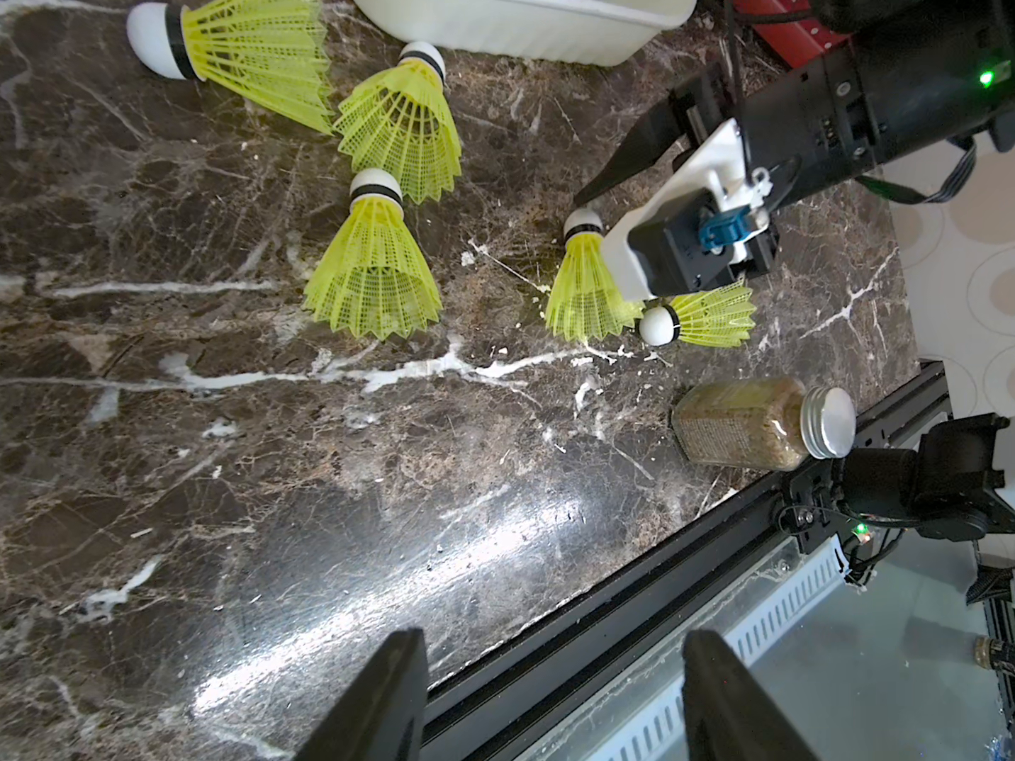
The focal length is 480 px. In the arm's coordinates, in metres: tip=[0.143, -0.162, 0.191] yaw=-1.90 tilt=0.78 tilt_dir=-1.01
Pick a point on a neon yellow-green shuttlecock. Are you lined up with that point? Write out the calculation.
Neon yellow-green shuttlecock: pixel (589, 309)
Going straight down, the gripper lands at: (365, 519)
Offset right in the image ~ 0.139 m
Offset up in the image ~ 0.122 m
Image right, in the arm's axes = (cos(yaw), sin(yaw)) = (cos(-1.90), sin(-1.90)) = (-0.323, -0.946)
Image up, in the arm's axes = (-sin(yaw), cos(yaw)) = (0.946, -0.323)
Move = offset right * image right + offset up * image up = 0.139 * (-0.323, -0.946) + 0.122 * (0.946, -0.323) = (0.071, -0.171) m
Goal = tip + move = (0.143, -0.162) + (0.071, -0.171) = (0.214, -0.333) m
Length of the move = sqrt(0.071**2 + (-0.171)**2) = 0.185 m
Lined up (within 0.02 m)? 0.185 >= 0.02, so no
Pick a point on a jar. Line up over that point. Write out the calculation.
Jar: pixel (745, 422)
Going straight down, the gripper lands at: (365, 519)
Offset right in the image ~ 0.226 m
Offset up in the image ~ 0.049 m
Image right, in the arm's axes = (cos(yaw), sin(yaw)) = (cos(-1.90), sin(-1.90)) = (-0.323, -0.946)
Image up, in the arm's axes = (-sin(yaw), cos(yaw)) = (0.946, -0.323)
Move = offset right * image right + offset up * image up = 0.226 * (-0.323, -0.946) + 0.049 * (0.946, -0.323) = (-0.027, -0.230) m
Goal = tip + move = (0.143, -0.162) + (-0.027, -0.230) = (0.116, -0.392) m
Length of the move = sqrt((-0.027)**2 + (-0.230)**2) = 0.232 m
Lined up before the move (within 0.02 m)? 0.232 >= 0.02, so no
